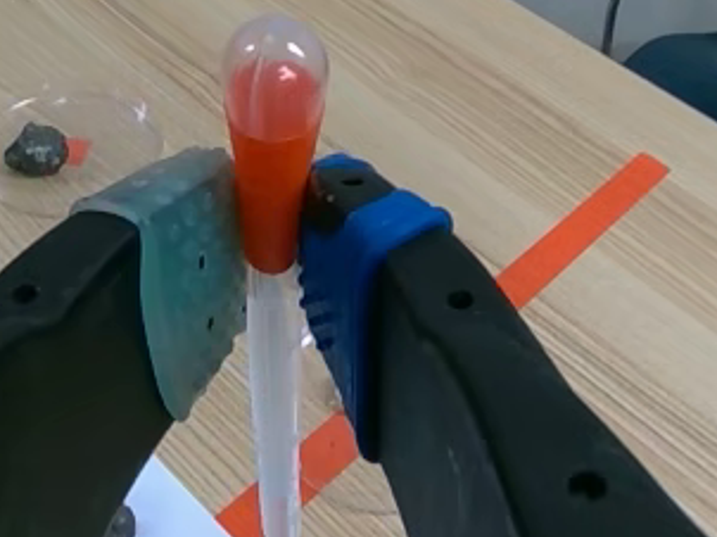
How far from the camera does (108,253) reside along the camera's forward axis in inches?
3.56

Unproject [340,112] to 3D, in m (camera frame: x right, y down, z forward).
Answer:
(-0.010, -0.088, 0.517)

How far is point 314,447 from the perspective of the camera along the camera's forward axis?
38.5 cm

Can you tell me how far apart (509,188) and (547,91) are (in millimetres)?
92

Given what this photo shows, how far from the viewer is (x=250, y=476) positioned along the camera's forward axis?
0.37 m

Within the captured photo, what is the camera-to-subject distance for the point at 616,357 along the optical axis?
43.6cm

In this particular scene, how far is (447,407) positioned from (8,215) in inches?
15.88

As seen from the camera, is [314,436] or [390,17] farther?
[390,17]

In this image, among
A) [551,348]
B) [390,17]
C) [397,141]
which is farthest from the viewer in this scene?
[390,17]

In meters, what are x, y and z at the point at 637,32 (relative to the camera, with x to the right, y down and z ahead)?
(0.369, -0.312, 1.202)

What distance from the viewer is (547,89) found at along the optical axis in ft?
1.82

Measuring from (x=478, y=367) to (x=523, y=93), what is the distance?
49.3cm

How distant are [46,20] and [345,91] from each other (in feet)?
0.60

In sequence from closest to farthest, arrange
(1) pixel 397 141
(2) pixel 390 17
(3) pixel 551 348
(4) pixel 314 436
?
1. (4) pixel 314 436
2. (3) pixel 551 348
3. (1) pixel 397 141
4. (2) pixel 390 17

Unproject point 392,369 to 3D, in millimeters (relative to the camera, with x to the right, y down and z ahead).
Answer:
(3, 10, 94)

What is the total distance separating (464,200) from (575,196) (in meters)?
0.06

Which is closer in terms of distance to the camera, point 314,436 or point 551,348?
point 314,436

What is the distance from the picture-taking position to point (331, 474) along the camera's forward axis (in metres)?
0.38

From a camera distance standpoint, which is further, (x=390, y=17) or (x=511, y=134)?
(x=390, y=17)

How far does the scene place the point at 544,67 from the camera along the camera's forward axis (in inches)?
22.34

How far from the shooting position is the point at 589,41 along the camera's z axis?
125.0 centimetres

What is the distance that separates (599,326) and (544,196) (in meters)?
0.09

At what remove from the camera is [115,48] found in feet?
1.73
